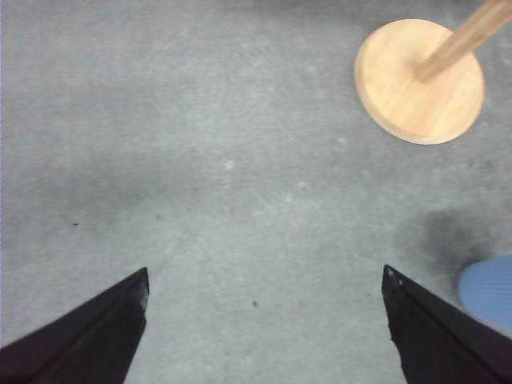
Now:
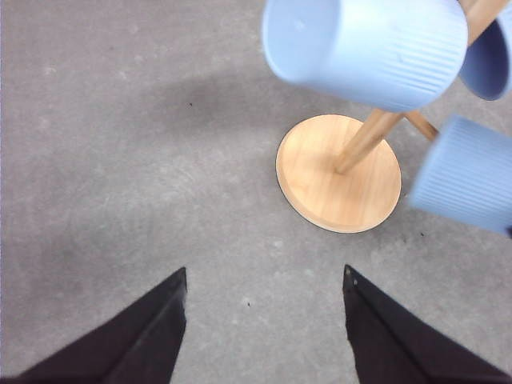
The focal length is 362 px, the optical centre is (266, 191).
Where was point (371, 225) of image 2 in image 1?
[438, 140]
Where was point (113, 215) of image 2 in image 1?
[192, 79]
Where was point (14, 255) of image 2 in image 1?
[101, 95]
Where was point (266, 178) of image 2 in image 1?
[344, 75]
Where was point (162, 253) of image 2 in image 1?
[232, 124]
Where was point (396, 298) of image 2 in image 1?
[447, 216]
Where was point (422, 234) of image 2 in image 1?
[489, 163]
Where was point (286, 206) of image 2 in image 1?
[358, 106]
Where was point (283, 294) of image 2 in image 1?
[338, 187]
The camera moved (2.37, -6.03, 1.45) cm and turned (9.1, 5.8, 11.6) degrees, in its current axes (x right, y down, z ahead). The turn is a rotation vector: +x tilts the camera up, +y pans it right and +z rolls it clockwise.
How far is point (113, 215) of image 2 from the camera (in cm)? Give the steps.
Same point in image 1: (192, 79)
Lens distortion: small
With the camera's turn undone = (192, 79) rotated by (-9.1, -5.8, -11.6) degrees = (141, 157)
Shift in y = 157 - 215 = -58 px
Pixels from centre = 157 - 191 = -34 px
Depth = (focal length · move down - pixels from centre · move ahead) / shift = (362 · (-6.03) - (-34) · 1.45) / (-58) = (-2182.86 - (-49.3)) / (-58) = -2133.56 / (-58) = 36.8 cm
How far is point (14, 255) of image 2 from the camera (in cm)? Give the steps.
Same point in image 1: (101, 95)
Lens distortion: small
With the camera's turn undone = (101, 95) rotated by (-9.1, -5.8, -11.6) degrees = (48, 190)
Shift in y = 190 - 255 = -65 px
Pixels from centre = 190 - 191 = -1 px
Depth = (focal length · move down - pixels from centre · move ahead) / shift = (362 · (-6.03) - (-1) · 1.45) / (-65) = (-2182.86 - (-1.45)) / (-65) = -2181.41 / (-65) = 33.6 cm
